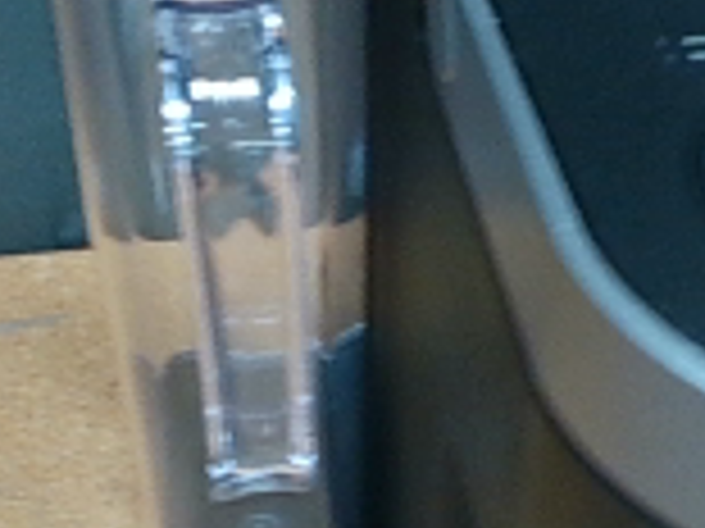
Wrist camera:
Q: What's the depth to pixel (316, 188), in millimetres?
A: 361
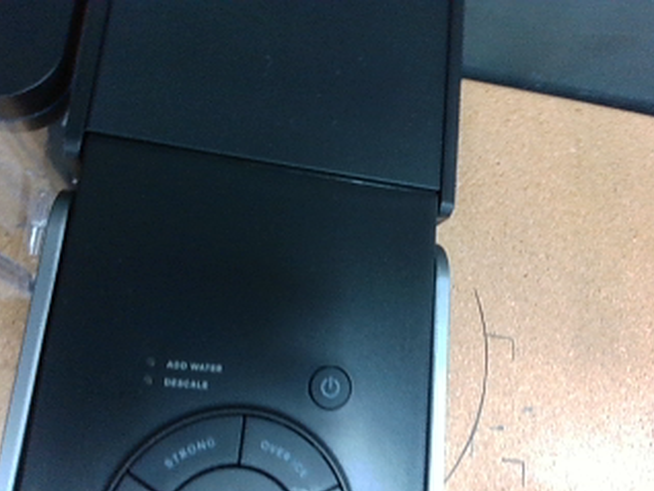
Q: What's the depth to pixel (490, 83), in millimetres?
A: 587
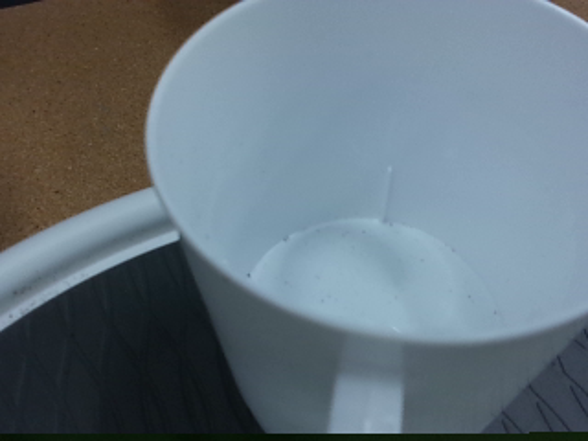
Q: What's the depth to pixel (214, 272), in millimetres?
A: 64
